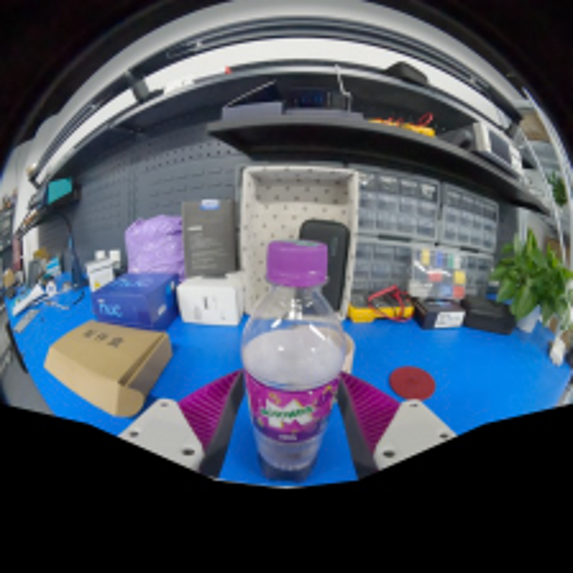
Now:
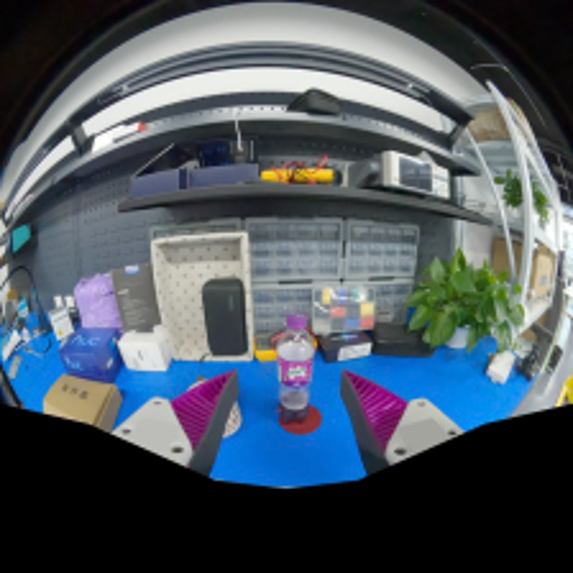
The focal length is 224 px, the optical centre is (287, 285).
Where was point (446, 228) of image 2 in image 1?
[512, 217]
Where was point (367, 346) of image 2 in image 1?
[460, 315]
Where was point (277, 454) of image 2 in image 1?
hidden
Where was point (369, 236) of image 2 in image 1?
[461, 204]
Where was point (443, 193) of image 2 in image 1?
[519, 171]
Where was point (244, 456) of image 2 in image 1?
hidden
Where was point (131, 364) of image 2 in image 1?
[190, 315]
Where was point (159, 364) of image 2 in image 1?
[231, 315]
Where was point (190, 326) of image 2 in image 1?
hidden
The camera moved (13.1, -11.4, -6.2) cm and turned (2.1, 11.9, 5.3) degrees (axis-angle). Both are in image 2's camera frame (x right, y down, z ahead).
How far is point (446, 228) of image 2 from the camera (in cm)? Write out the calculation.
In image 1: (512, 217)
Lens distortion: too large to triangulate
Depth by eye ≈ 81.8 cm
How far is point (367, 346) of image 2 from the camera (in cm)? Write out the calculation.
In image 1: (460, 315)
Lens distortion: too large to triangulate
Depth by eye ≈ 59.1 cm
